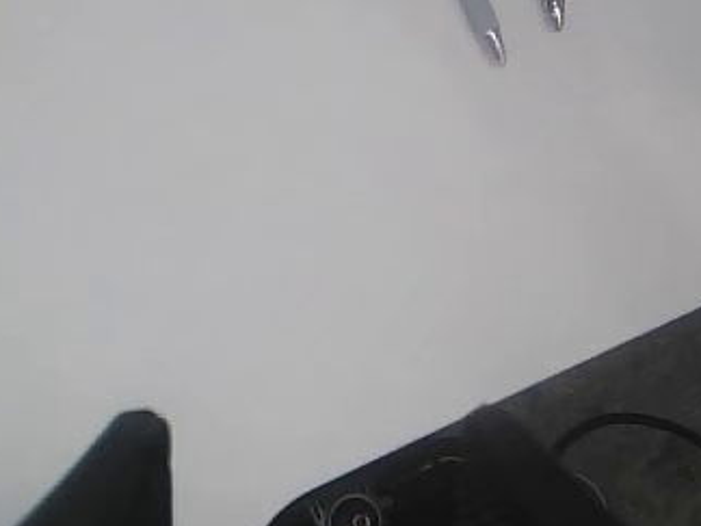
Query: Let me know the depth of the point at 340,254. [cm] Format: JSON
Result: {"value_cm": 44.0}
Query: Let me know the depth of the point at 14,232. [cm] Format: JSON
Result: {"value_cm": 40.6}
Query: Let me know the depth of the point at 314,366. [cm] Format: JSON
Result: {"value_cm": 42.9}
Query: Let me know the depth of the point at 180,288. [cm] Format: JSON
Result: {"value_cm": 42.0}
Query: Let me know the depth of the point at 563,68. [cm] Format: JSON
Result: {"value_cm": 48.4}
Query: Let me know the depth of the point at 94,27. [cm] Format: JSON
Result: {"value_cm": 42.9}
